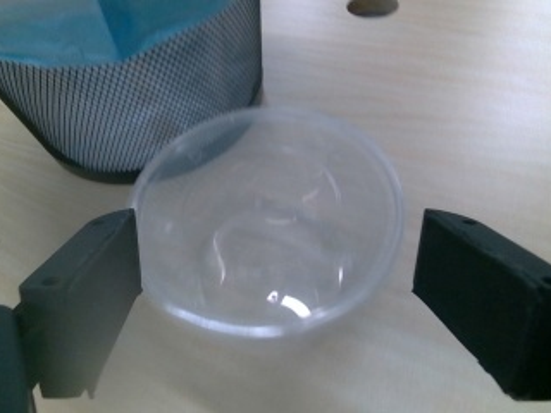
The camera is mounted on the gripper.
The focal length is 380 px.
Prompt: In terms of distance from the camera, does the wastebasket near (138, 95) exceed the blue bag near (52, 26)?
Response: yes

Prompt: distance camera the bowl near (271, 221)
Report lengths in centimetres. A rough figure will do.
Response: It's about 24cm away.

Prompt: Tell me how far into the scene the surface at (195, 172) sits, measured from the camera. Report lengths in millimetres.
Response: That's 260mm.

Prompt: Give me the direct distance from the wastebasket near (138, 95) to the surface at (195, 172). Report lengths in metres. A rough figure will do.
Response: Best guess: 0.07m.

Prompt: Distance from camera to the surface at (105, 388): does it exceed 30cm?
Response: no

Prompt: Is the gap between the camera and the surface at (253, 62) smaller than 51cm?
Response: yes

